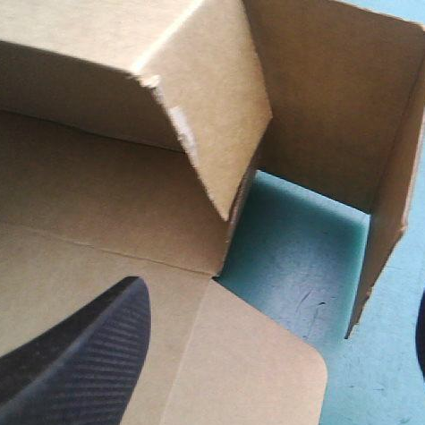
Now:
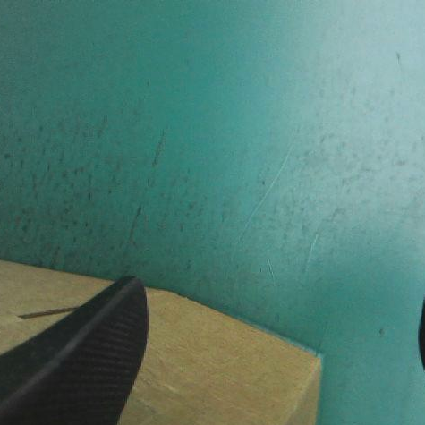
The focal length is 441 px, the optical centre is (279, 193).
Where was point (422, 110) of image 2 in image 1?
out of view
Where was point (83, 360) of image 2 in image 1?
on the gripper
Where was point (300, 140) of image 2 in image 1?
hidden
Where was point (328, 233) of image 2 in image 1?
hidden
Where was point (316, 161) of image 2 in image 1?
hidden
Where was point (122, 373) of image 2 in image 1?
on the gripper
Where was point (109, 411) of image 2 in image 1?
on the gripper
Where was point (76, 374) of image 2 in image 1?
on the gripper
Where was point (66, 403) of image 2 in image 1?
on the gripper
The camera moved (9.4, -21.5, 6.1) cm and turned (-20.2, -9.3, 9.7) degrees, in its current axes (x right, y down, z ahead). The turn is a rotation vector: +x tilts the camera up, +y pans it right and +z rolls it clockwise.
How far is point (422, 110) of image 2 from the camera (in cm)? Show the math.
Same point in image 1: out of view, so can't triangulate
Depth ~ 27.1 cm
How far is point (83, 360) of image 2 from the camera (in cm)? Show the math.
Same point in image 1: it moves with the camera, so can't triangulate
Depth ~ 8.7 cm
